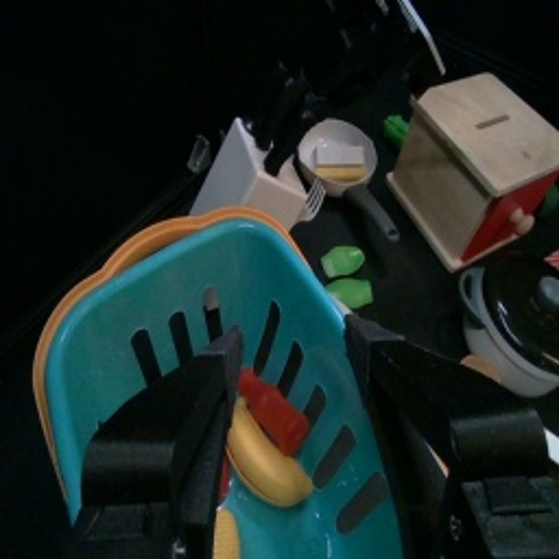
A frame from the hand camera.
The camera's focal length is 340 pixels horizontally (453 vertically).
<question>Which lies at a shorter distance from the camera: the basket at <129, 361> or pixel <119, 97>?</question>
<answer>The basket at <129, 361></answer>
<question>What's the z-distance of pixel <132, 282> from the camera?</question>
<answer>237 mm</answer>
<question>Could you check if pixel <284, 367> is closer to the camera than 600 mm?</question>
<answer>Yes</answer>
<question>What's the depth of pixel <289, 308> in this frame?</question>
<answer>266 mm</answer>
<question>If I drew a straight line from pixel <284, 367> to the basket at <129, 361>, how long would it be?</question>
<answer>122 mm</answer>
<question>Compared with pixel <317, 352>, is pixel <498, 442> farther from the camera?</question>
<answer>No</answer>
